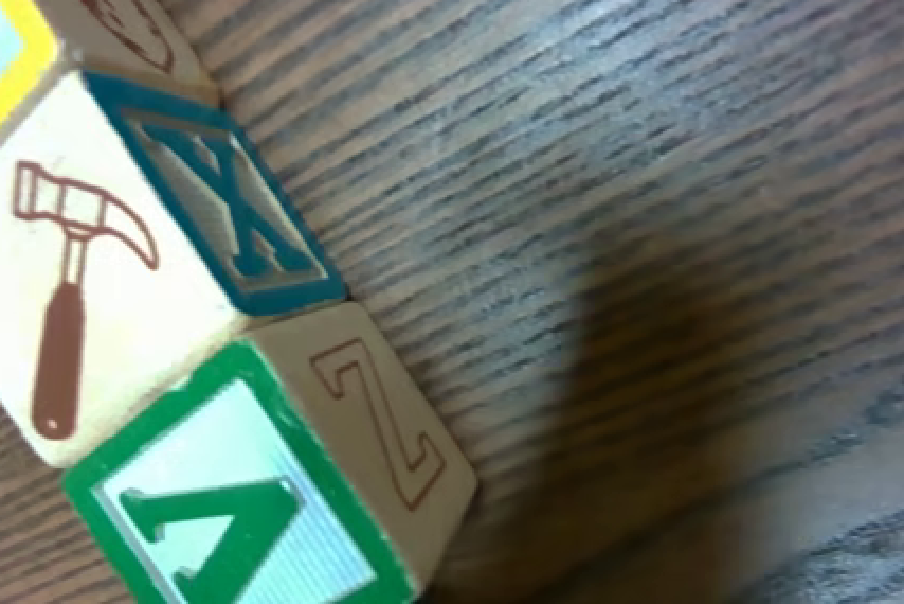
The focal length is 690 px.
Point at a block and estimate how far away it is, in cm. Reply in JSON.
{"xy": [272, 499], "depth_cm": 6.6}
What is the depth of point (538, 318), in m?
0.085
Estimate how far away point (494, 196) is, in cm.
8.4
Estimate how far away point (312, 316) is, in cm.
7.7
